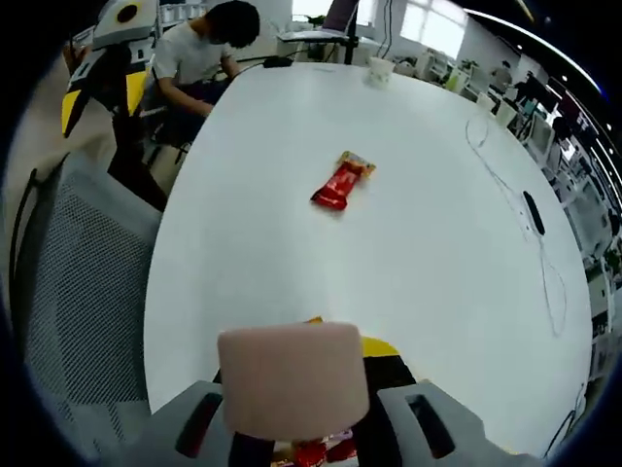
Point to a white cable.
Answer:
(544, 263)

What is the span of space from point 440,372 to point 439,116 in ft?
1.813

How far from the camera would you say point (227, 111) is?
319 millimetres

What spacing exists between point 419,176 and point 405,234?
10.9 cm

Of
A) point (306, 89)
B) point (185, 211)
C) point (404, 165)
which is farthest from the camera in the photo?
point (306, 89)

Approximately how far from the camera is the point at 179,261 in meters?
0.178

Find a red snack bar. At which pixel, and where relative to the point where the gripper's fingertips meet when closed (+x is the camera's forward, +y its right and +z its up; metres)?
(340, 183), offset (0.088, 0.017, 0.118)

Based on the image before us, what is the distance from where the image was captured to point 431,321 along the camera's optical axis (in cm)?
16.5

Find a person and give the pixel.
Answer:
(199, 49)

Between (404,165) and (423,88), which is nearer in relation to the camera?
(404,165)

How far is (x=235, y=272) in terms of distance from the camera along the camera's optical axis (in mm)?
178

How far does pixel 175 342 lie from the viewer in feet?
0.462

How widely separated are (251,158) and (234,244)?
129 millimetres

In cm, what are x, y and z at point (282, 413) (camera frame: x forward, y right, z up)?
(4.2, -0.9, -4.8)

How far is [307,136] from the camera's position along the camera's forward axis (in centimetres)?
27.7

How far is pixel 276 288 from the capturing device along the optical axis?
17.4 centimetres

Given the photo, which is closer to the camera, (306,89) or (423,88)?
(306,89)

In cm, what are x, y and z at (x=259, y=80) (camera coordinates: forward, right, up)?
(41.2, -15.0, 43.2)

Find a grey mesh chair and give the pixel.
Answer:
(78,292)

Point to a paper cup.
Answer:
[380,70]

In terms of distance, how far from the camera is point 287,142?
269 mm

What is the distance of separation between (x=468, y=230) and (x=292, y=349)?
27.3cm
